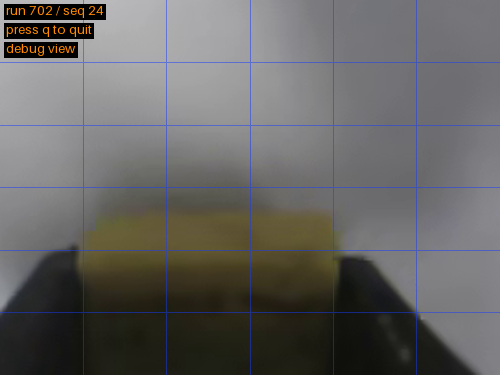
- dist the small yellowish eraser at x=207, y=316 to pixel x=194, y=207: 4.5 centimetres
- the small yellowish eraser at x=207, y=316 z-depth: 11.0 centimetres
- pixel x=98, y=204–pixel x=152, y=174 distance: 1.1 centimetres
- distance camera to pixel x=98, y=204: 15.2 centimetres
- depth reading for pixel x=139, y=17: 13.8 centimetres
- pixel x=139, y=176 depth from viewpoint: 15.1 centimetres
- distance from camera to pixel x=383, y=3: 13.9 centimetres
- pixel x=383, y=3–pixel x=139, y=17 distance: 3.8 centimetres
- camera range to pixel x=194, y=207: 15.3 centimetres
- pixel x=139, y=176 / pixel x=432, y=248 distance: 5.2 centimetres
